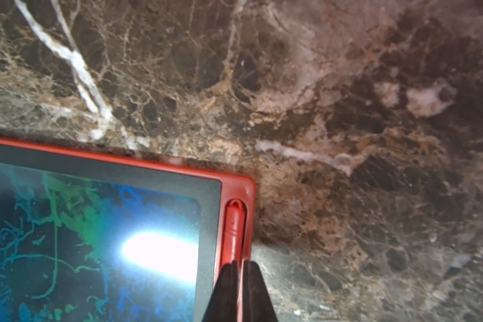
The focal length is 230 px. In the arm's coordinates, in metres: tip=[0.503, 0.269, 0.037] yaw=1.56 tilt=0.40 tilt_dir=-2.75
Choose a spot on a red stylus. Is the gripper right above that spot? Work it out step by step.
Red stylus: pixel (233, 229)
Going straight down, the gripper lands at: (243, 253)
Gap right in the picture: about -0.003 m
Gap up in the picture: about 0.013 m
Picture right, in the arm's axes = (cos(yaw), sin(yaw)) = (cos(1.56), sin(1.56)) = (0.011, 1.000)
Picture up, in the arm's axes = (-sin(yaw), cos(yaw)) = (-1.000, 0.011)
Move = gap right * picture right + gap up * picture up = -0.003 * (0.011, 1.000) + 0.013 * (-1.000, 0.011) = (-0.013, -0.003) m
Target = tip + move = (0.503, 0.269) + (-0.013, -0.003) = (0.490, 0.266) m
Length of the move = sqrt((-0.013)^2 + (-0.003)^2) = 0.013 m
Lined up (within 0.02 m)? 0.013 < 0.02, so yes
